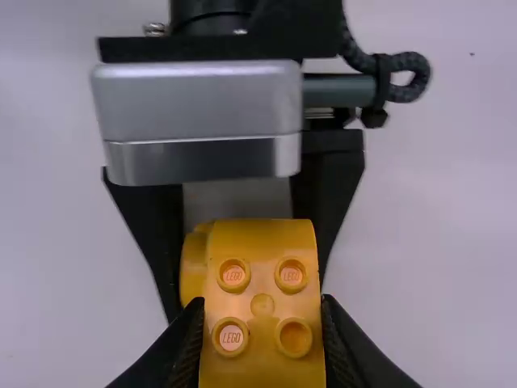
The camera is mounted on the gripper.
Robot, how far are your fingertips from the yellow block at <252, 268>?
0.6 inches
